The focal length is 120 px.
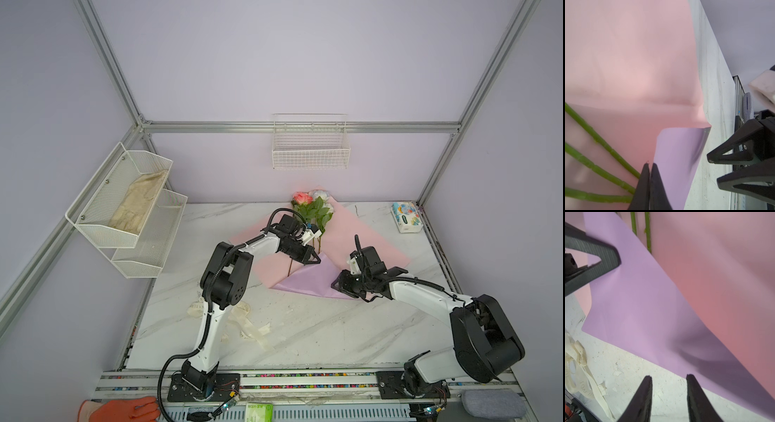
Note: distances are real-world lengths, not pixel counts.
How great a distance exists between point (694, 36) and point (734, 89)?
343 mm

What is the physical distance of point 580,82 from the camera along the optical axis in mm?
99

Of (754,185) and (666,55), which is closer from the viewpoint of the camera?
(754,185)

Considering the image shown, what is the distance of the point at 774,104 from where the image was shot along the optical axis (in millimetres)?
118

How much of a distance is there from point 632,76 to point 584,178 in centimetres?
11.1

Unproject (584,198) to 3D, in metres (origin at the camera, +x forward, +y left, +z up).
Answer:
(0.092, 0.074, -0.075)

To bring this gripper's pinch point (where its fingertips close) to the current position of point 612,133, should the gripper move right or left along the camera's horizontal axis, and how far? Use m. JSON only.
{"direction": "left", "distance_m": 0.045}

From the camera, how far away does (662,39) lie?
8.15 inches

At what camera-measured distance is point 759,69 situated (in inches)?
23.24

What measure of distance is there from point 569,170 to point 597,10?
153 mm

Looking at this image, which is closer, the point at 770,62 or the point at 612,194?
the point at 612,194

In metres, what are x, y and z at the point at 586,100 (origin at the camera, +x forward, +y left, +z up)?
(0.101, 0.080, 0.004)

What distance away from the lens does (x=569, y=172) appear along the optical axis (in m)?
0.09

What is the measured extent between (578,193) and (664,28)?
0.25 meters

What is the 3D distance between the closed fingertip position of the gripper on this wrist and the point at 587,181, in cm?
5.9

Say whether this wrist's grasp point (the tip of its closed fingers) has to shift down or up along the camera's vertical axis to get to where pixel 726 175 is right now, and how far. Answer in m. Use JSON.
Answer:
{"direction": "down", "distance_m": 0.028}

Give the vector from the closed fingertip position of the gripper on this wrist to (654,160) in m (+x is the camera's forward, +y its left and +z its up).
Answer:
(0.066, 0.006, -0.021)

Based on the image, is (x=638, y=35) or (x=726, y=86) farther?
(x=726, y=86)

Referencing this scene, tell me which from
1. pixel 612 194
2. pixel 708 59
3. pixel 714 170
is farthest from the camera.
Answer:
pixel 708 59

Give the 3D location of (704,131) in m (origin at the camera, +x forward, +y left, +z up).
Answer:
(0.282, -0.073, -0.056)

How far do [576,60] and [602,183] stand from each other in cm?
11.2

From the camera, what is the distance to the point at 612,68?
0.410 ft

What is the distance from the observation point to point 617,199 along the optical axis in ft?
0.38

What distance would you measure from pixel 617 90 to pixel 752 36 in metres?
0.56

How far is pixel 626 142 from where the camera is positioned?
130mm

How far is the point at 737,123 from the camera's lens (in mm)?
487

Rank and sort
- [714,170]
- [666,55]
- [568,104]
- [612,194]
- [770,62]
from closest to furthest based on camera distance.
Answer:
[568,104] → [612,194] → [666,55] → [714,170] → [770,62]
